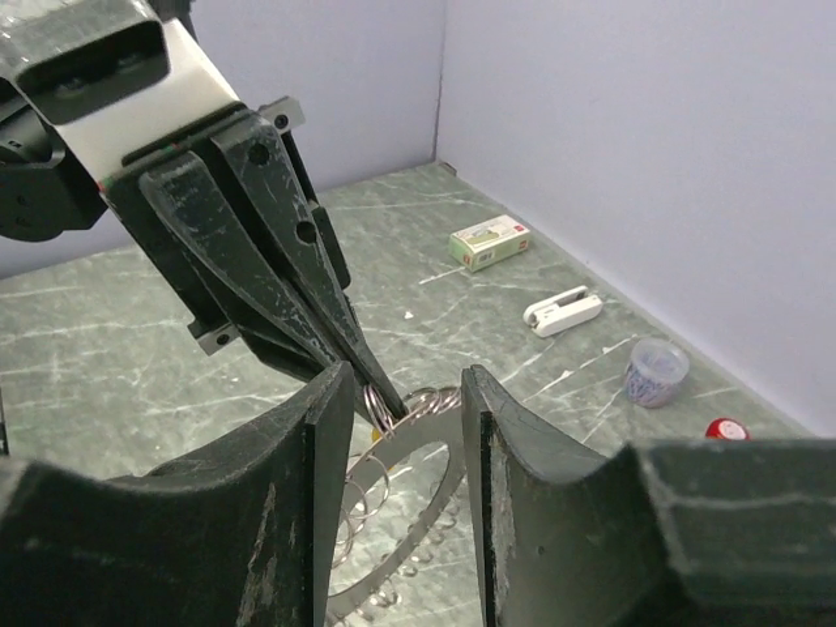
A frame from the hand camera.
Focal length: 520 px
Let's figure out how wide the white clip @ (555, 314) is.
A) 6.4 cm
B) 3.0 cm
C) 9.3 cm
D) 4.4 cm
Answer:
D)
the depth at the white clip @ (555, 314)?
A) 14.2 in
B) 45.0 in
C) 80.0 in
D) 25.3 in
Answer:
D)
